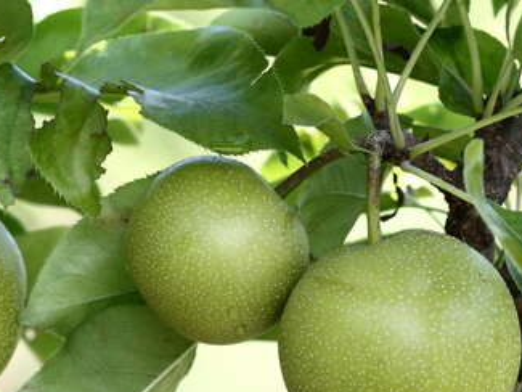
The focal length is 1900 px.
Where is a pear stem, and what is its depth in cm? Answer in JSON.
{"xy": [373, 191], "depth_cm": 61.0}
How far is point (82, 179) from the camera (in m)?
0.61
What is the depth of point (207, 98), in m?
0.62
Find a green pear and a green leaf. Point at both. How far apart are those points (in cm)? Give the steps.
Green pear: pixel (399, 341), depth ~ 57.8 cm
Green leaf: pixel (196, 85), depth ~ 62.8 cm
Difference across the image ~ 10.2 cm
Depth difference = 62.8 - 57.8 = 5.0 cm
Total distance = sqrt(difference across the image**2 + depth difference**2) = sqrt(10.2**2 + 5.0**2) = 11.4 cm
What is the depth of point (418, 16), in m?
0.69
